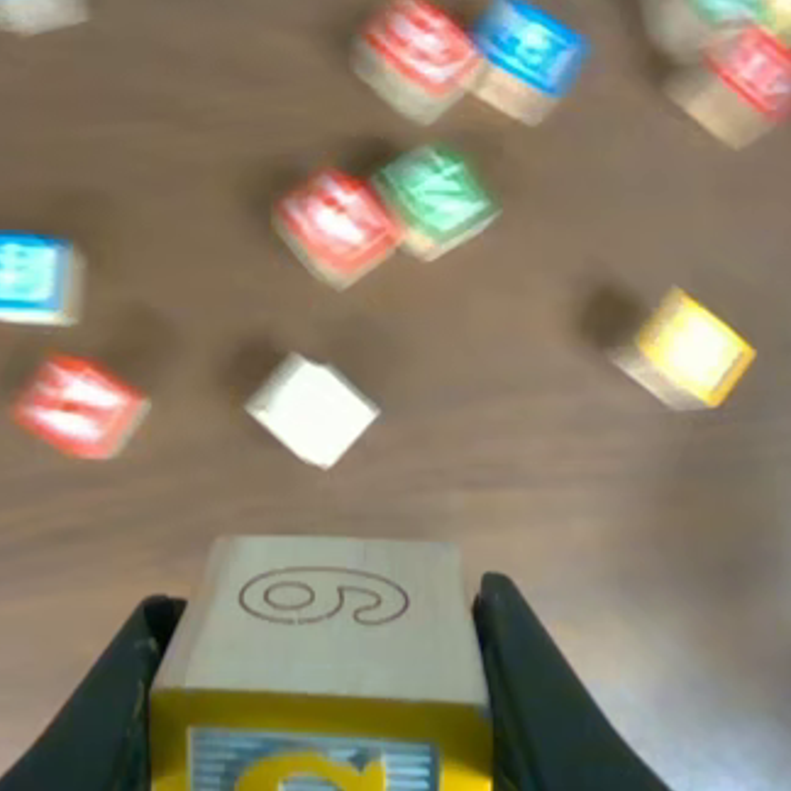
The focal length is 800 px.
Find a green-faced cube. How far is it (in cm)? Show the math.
Position in the image: (435, 196)
Edges: (406, 153), (460, 243)
Apparent size = sqrt((460 - 406)^2 + (243 - 153)^2) = 105 px
Actual size ≈ 4.6 cm
Depth = focal length * actual size / apparent size = 800 * 4.6 / 105 = 35.0 cm
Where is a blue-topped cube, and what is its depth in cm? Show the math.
Position in the image: (18, 269)
Edges: (14, 322), (23, 232)
Apparent size = sqrt((23 - 14)^2 + (322 - 232)^2) = 90 px
Actual size ≈ 3.7 cm
Depth = focal length * actual size / apparent size = 800 * 3.7 / 90 = 32.9 cm
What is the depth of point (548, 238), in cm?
35.9
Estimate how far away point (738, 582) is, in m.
0.34
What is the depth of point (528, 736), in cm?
6.1
